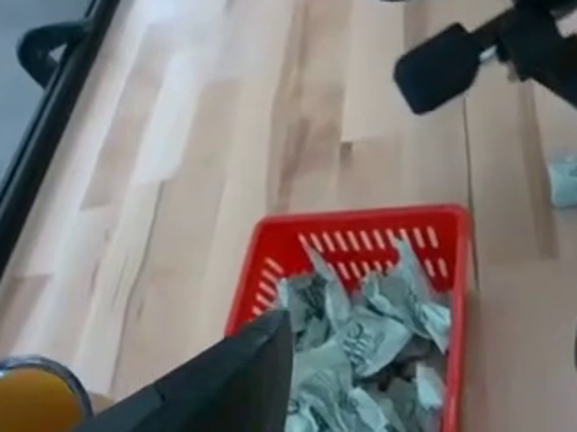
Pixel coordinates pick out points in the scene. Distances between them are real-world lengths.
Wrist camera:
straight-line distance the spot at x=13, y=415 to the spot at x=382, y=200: 220 mm
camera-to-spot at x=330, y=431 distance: 229 mm
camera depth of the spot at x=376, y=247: 290 mm
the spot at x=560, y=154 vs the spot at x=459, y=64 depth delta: 68 mm
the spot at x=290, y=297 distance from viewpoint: 283 mm
